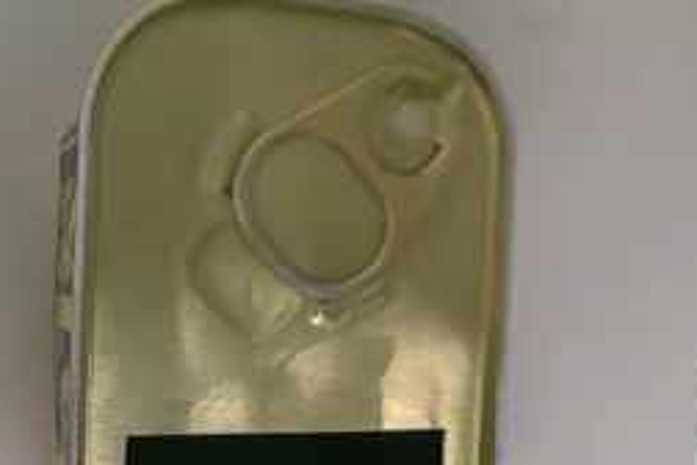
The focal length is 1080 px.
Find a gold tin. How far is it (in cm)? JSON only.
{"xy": [283, 159], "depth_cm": 12.7}
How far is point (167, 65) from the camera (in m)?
0.12
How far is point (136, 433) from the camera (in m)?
0.12
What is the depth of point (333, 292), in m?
0.13
